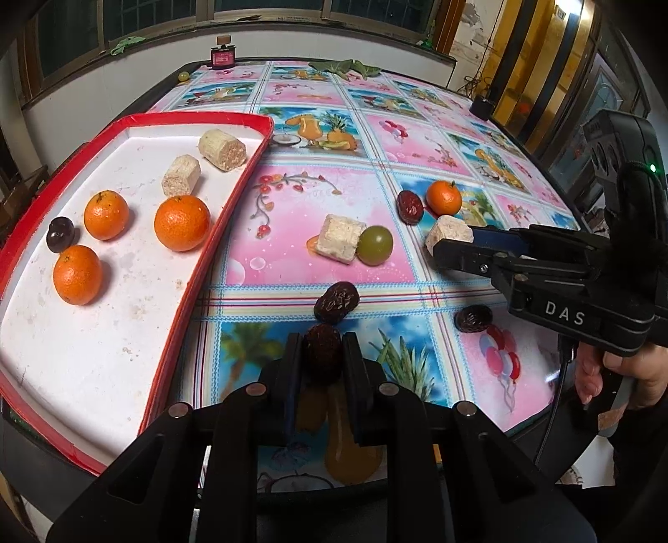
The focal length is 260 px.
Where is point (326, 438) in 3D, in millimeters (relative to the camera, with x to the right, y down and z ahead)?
(3, 80, 107)

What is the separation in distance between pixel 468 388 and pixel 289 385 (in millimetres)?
117

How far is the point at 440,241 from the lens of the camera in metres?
0.152

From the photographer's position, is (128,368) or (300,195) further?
(300,195)

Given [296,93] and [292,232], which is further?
[296,93]

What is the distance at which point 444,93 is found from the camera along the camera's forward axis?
0.527m

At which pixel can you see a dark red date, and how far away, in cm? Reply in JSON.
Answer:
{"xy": [322, 348], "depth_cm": 11.3}

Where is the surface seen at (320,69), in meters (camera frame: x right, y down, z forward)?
(-0.001, -0.475, 0.459)

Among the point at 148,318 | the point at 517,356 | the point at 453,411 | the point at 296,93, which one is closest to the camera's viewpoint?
the point at 453,411

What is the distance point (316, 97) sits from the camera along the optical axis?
1.106 feet

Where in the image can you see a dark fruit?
[61, 236]

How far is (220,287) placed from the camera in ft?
0.478

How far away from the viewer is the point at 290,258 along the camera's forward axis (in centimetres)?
16.4

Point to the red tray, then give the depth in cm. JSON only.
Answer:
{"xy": [175, 318], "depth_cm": 9.9}

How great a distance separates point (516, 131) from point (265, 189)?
167.1 cm

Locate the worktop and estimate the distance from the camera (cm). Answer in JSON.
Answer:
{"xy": [292, 217], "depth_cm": 18.5}

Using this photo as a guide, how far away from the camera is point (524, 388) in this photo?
13.0 cm

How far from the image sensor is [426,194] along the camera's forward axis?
227 mm

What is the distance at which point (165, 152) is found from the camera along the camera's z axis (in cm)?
20.7

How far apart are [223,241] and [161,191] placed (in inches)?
3.19

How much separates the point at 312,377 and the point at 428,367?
0.069 metres
